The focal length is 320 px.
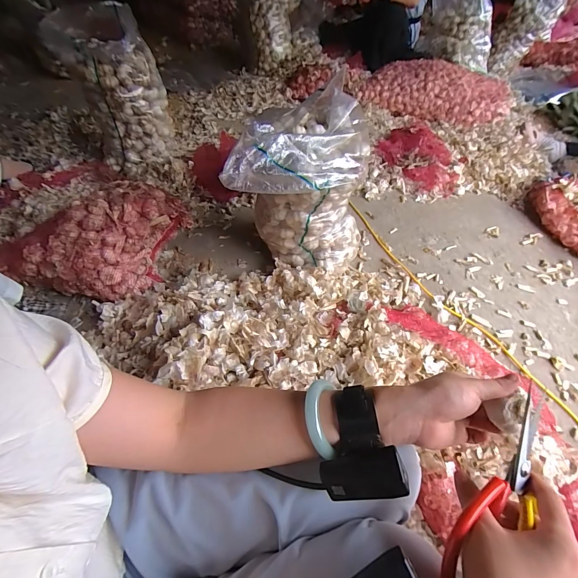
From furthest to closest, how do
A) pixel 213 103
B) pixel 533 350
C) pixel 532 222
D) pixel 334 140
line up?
pixel 213 103
pixel 532 222
pixel 533 350
pixel 334 140

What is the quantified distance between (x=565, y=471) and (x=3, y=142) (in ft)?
6.94

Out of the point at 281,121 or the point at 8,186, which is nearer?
the point at 281,121

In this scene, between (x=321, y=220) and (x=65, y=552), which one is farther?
(x=321, y=220)

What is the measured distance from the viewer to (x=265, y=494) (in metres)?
0.30

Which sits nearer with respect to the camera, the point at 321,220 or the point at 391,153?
the point at 321,220

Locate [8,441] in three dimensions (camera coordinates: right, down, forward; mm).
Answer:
(-159, 87, 181)

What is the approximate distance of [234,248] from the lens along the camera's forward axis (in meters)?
1.11

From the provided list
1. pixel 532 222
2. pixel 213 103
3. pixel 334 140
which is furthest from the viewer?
pixel 213 103

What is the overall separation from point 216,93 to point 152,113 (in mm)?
756

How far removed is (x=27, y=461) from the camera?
187 mm

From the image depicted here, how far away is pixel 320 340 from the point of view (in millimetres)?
804

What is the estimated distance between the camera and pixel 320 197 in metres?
0.73

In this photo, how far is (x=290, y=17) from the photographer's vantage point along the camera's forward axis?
1.94 metres

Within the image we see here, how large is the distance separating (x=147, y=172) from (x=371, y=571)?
1.29m

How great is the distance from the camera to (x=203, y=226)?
45.53 inches

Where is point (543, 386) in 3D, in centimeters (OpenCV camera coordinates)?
(68.1, 26.1, 85.2)

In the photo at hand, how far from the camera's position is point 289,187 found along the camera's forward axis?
0.67 meters

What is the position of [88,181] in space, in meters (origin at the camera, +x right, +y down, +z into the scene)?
(-0.778, -0.418, 1.239)

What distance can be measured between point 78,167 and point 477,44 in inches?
94.59

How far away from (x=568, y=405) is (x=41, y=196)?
1675mm

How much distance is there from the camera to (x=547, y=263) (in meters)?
1.16

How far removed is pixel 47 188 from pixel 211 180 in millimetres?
549
